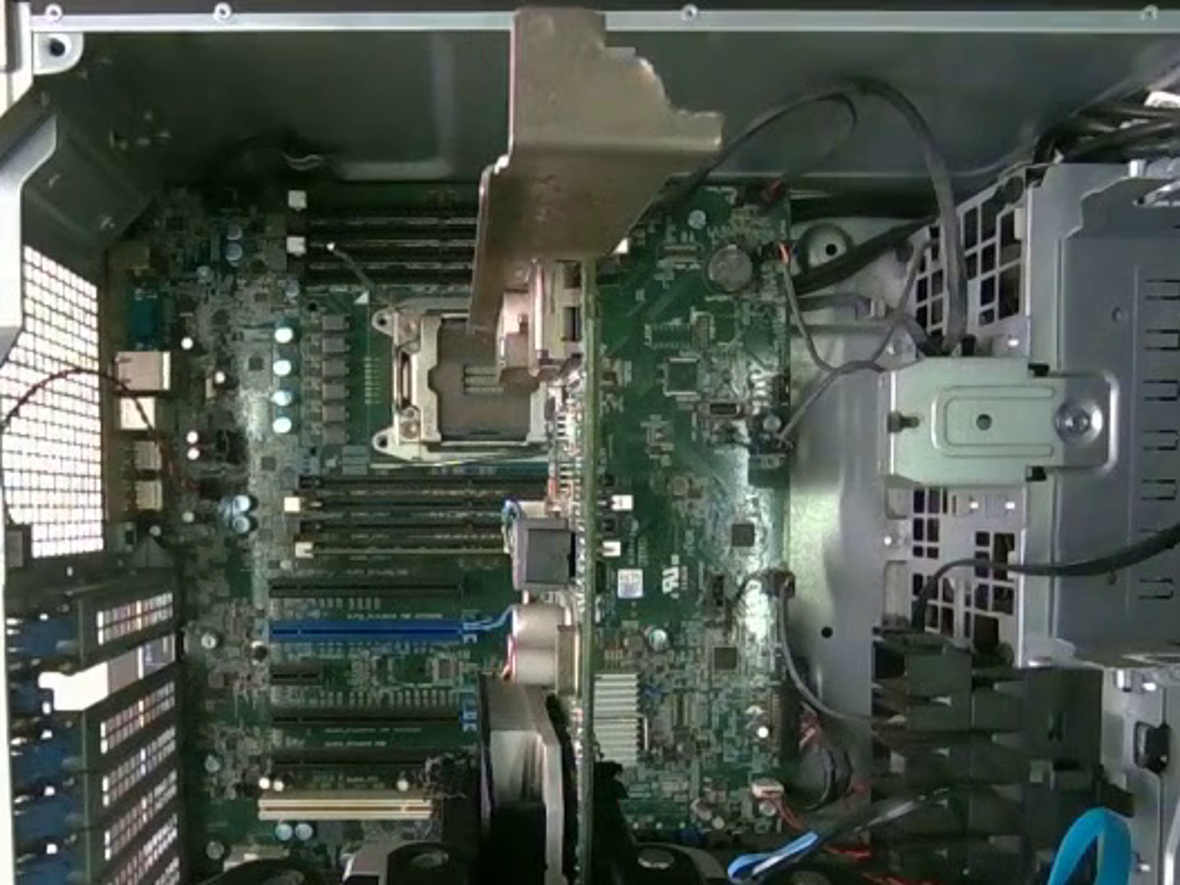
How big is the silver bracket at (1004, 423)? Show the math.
Physical size: about 8.9 cm
Edge pixels: (887, 423), (1111, 423)
Size in the image = 1111 - 887 = 224 px
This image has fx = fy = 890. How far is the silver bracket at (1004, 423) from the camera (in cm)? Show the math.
Depth = focal length * physical size / size in the image = 890 * 8.9 / 224 = 35.4 cm
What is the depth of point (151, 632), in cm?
37.6
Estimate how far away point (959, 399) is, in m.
0.331
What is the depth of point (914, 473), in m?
0.333
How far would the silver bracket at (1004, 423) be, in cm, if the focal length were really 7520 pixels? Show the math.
Depth = focal length * physical size / size in the image = 7520 * 8.9 / 224 = 298.8 cm
